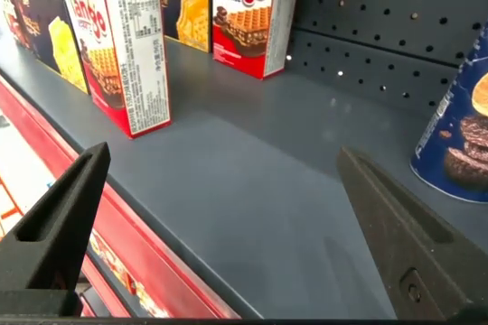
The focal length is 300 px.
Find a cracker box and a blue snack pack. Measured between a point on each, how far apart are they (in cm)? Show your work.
Cracker box: pixel (252, 22), depth ~ 38.5 cm
Blue snack pack: pixel (453, 159), depth ~ 24.4 cm
Offset in the image plane ~ 23.1 cm
Depth offset = 38.5 - 24.4 = 14.1 cm
Distance = sqrt(offset in the image plane**2 + depth offset**2) = sqrt(23.1**2 + 14.1**2) = 27.1 cm
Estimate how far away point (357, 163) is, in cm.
10.9
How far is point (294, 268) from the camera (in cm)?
20.4
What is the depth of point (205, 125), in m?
0.32
